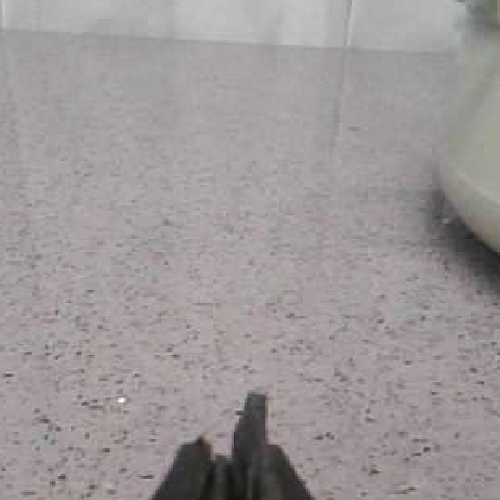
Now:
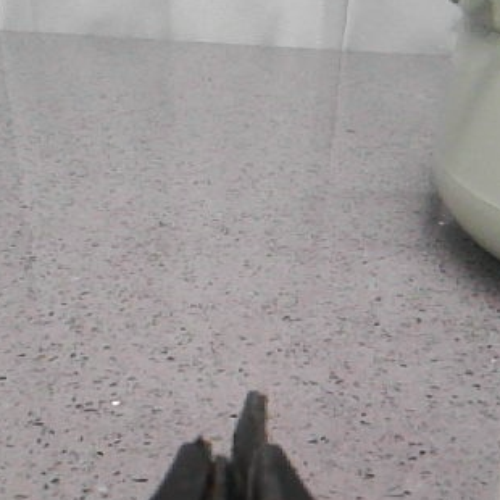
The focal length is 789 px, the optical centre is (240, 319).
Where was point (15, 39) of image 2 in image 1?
[19, 38]
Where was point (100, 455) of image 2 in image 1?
[107, 452]
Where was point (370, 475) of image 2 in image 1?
[374, 471]
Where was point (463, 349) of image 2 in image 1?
[467, 346]
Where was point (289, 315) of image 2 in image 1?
[294, 312]
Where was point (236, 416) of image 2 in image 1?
[239, 414]
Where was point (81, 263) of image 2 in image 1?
[86, 262]
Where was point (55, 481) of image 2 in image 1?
[62, 477]
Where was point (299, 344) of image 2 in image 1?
[303, 341]
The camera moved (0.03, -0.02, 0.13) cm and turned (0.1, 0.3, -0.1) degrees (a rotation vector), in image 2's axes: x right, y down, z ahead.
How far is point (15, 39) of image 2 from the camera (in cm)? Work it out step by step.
Same point in image 1: (19, 38)
Lens distortion: small
With the camera's turn undone = (19, 38) rotated by (-0.1, -0.3, 0.1) degrees = (15, 39)
Shift in x = 15 − 15 = 0 px, too small to triangulate
Estimated depth ≈ 71.4 cm
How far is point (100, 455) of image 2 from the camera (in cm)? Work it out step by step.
Same point in image 1: (107, 452)
Lens distortion: small
With the camera's turn undone = (107, 452) rotated by (-0.1, -0.3, 0.1) degrees = (102, 453)
Shift in x = 102 − 100 = 2 px, too small to triangulate
Estimated depth ≈ 22.1 cm
